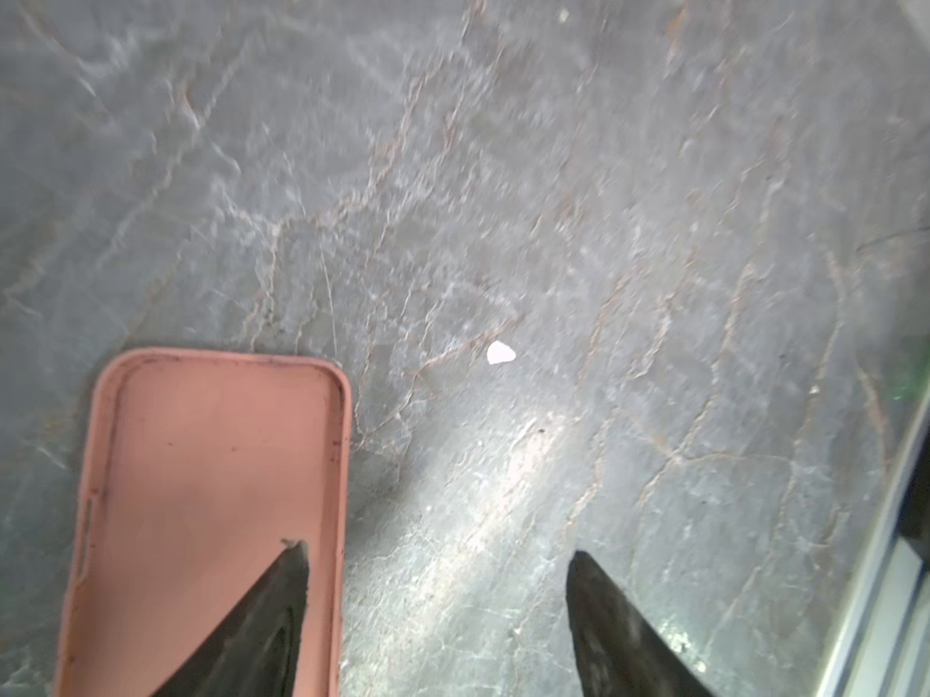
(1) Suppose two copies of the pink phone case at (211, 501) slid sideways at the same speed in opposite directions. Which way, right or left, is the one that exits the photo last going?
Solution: Right
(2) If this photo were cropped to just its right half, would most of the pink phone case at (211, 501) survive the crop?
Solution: No
